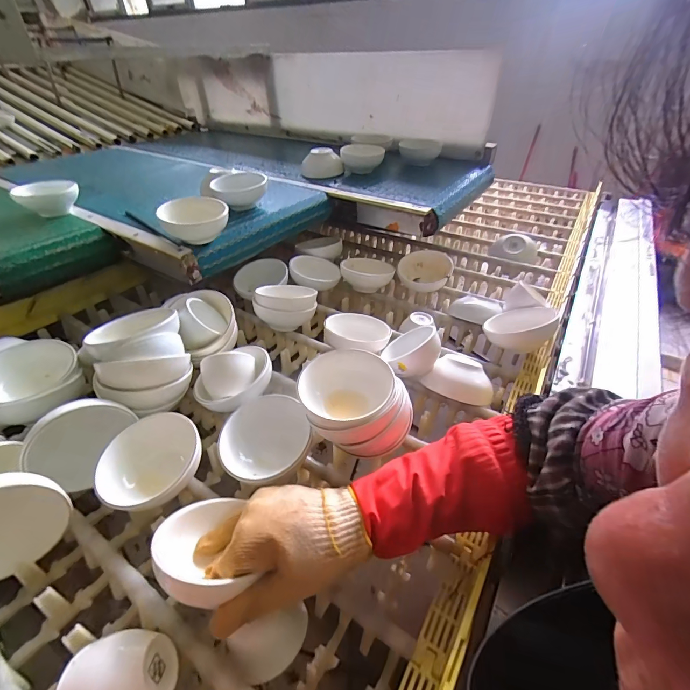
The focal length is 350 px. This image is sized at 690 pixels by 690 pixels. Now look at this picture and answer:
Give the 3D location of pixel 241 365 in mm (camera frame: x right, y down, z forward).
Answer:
(-149, 30, 509)

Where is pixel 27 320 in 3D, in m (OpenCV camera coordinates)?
(-0.637, -0.049, 0.713)

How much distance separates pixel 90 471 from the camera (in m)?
0.449

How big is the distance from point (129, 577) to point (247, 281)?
551mm

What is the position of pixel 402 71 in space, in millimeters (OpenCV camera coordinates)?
(161, -767, 995)

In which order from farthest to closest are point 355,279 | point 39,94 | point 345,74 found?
point 39,94
point 345,74
point 355,279

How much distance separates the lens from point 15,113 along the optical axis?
4.276 ft

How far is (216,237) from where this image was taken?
2.085 ft

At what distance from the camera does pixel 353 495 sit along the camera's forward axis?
34.0 centimetres

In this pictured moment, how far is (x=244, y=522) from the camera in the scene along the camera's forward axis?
315 mm

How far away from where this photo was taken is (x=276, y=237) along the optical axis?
753 millimetres

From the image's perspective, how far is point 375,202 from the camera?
2.600 ft

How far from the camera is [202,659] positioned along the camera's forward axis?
304 millimetres

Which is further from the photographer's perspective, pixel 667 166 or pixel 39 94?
pixel 39 94

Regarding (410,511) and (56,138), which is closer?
(410,511)

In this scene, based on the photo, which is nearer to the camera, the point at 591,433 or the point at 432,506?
the point at 591,433

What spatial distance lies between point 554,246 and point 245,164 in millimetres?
880

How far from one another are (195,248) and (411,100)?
902mm

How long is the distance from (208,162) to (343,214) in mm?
491

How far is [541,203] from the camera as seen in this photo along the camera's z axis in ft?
3.813

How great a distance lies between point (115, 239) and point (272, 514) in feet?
2.207

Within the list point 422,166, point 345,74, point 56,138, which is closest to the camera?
point 422,166

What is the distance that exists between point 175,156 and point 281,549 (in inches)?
48.37
